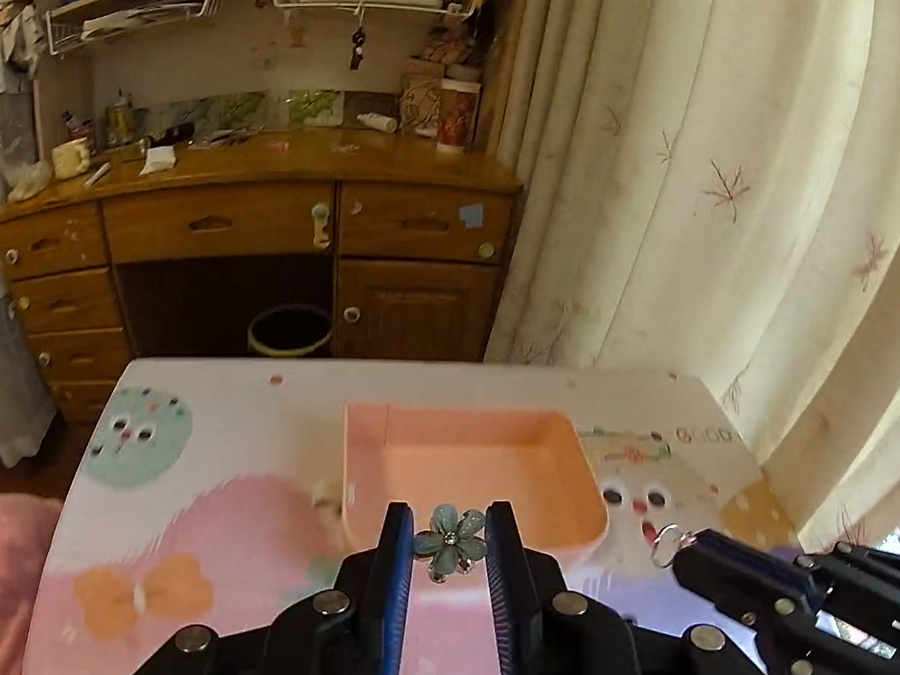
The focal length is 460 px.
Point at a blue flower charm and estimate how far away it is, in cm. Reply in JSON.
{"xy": [453, 543], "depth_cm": 12.6}
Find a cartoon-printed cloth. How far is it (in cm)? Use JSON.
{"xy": [204, 503], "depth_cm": 30.0}
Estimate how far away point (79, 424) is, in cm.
100.1
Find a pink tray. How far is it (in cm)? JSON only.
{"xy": [405, 454], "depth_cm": 36.0}
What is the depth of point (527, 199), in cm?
77.2
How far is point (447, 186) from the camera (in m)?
0.77
